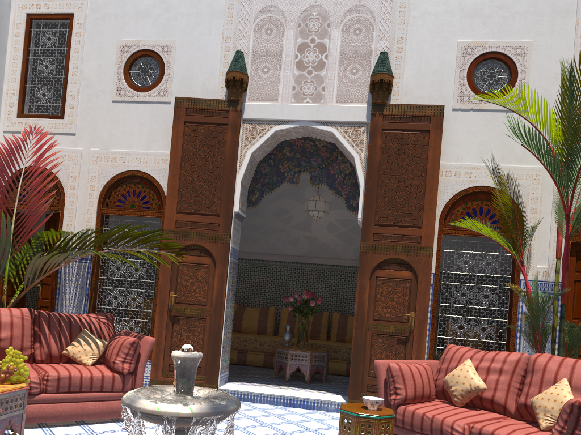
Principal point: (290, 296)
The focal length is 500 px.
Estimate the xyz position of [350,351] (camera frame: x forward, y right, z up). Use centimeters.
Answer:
(565, 68, -63)

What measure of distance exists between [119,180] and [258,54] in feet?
5.35

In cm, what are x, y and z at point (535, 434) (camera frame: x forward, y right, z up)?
(236, 117, -66)

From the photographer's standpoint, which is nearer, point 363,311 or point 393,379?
point 393,379

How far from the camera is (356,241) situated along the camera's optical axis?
6.37 meters

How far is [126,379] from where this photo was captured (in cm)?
323

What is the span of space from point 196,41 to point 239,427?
3.30 metres

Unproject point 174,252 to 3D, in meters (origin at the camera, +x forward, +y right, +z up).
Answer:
(3.49, -0.82, 0.31)

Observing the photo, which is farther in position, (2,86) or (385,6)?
(2,86)

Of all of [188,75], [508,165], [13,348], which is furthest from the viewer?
[188,75]

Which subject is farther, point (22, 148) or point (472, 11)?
point (22, 148)

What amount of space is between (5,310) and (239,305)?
3408mm

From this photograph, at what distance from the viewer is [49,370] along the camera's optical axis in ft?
9.96

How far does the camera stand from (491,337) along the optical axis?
5.87 metres

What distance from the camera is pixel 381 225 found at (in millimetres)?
3989

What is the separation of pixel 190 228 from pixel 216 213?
25 centimetres

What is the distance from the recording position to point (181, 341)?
4.18 metres

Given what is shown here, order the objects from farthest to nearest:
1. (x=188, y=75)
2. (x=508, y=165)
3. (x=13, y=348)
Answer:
(x=188, y=75) → (x=508, y=165) → (x=13, y=348)

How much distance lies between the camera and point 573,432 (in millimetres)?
2121

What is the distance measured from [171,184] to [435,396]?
270 cm

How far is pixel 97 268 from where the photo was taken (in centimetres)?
443

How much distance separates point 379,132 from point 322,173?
636 mm

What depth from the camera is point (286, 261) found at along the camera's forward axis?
6492 millimetres
